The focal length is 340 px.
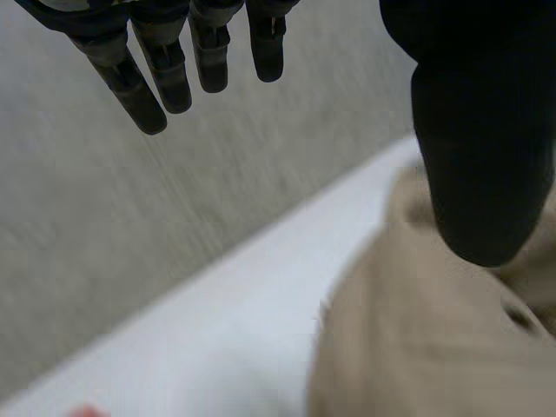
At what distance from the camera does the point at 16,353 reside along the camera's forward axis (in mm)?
549

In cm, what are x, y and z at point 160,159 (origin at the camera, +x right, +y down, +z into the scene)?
(-22.1, -9.7, 63.6)

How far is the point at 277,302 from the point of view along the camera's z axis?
0.528 meters

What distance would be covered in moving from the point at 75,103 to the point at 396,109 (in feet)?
2.547

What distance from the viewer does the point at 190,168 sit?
667 millimetres

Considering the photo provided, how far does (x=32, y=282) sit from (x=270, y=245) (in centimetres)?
41.2

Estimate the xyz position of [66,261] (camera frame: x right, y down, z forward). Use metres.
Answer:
(-0.359, 0.084, 0.572)

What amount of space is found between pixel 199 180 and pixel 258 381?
400 mm

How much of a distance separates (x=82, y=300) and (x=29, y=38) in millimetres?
428

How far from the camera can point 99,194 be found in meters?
0.589

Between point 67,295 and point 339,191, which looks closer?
point 67,295

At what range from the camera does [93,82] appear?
1.861ft

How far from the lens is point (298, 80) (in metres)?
0.775

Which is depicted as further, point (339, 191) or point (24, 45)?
point (339, 191)

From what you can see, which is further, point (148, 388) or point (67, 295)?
point (67, 295)

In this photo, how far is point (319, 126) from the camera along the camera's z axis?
2.678 ft

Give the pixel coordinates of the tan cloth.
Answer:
(435, 347)

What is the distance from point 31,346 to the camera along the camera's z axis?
1.833 feet
